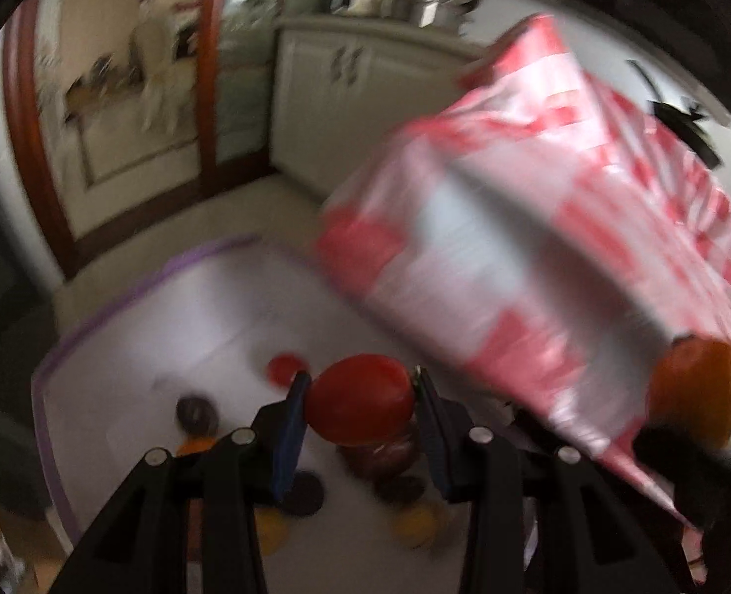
Operator: Give me the range from the camera to the tomato seen at (360, 396). Give it in cm. Just the number.
Robot: 9.7
Operator: What's the range from the camera to the white tray seen at (133, 320)? Give it in cm. Just the number.
Robot: 18.6
Operator: When you look at this photo, can you tell me which of the two, point (131, 172) or point (512, 115), is positioned farther away from the camera that took it?
Robot: point (131, 172)
